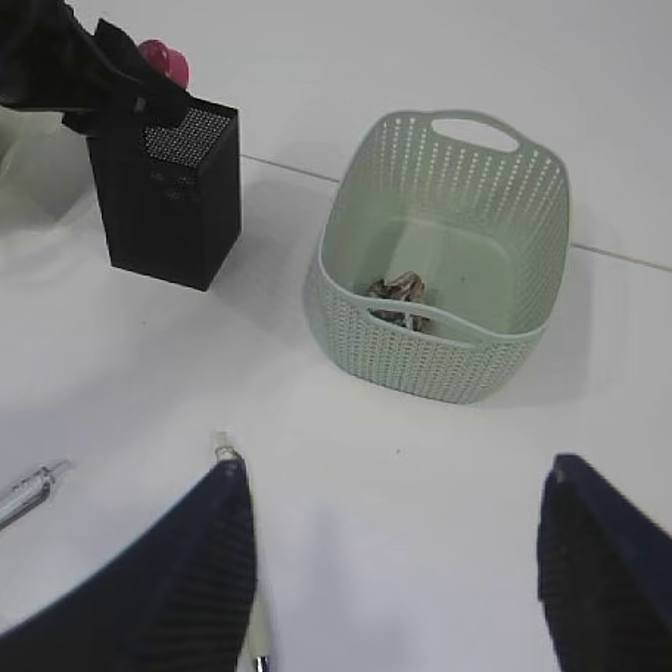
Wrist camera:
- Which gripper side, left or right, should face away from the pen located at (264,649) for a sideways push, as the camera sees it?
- right
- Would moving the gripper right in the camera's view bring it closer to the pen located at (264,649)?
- no
